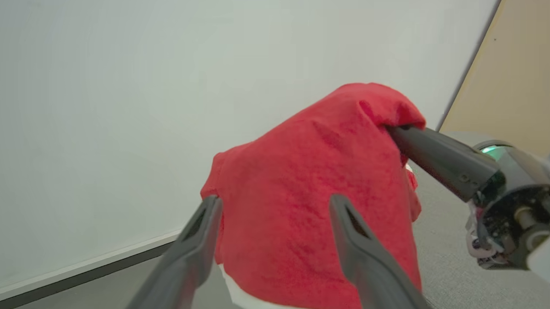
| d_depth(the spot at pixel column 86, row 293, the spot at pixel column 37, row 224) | 0.106 m |
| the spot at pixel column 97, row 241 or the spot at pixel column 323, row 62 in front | The spot at pixel column 97, row 241 |
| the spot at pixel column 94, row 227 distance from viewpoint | 0.589 m |
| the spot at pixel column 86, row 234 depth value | 0.582 m |
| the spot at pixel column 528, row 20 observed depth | 1.248 m |
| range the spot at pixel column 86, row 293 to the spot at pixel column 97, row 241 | 0.150 m |
